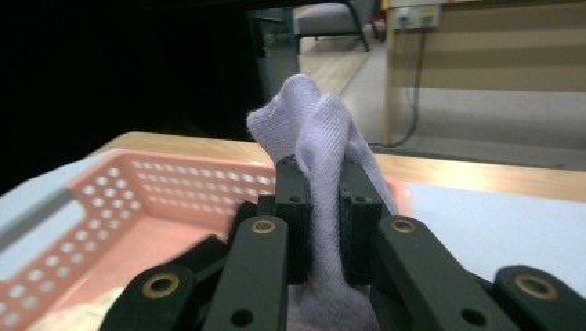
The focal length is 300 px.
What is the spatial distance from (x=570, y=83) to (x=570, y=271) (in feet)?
4.327

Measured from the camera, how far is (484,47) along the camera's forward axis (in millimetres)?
1182

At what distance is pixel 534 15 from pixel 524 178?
1.100m

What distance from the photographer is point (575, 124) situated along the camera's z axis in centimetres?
151.8

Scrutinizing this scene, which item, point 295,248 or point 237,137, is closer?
point 295,248

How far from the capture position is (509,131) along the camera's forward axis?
1.566 m

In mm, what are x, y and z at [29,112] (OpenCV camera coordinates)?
(-901, -181, 1022)

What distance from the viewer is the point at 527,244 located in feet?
0.818

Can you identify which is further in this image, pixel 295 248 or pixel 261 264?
pixel 295 248

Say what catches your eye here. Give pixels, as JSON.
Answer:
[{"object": "sock", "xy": [311, 120]}]

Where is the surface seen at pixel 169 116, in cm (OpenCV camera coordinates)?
(-61.8, -24.5, 150.6)

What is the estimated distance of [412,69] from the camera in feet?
4.333

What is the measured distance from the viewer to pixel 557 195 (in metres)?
0.314

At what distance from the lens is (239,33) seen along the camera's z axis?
1.327m

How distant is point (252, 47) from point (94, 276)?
1.278 metres

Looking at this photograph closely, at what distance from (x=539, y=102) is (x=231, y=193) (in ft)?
7.050

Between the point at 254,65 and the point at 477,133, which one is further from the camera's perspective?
the point at 477,133

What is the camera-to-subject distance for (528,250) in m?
0.245
